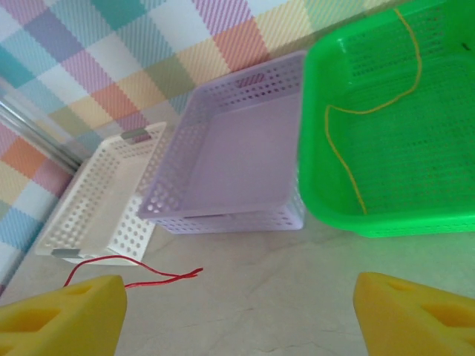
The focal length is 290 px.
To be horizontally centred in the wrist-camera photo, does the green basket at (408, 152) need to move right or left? left
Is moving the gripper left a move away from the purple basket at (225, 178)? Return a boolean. false
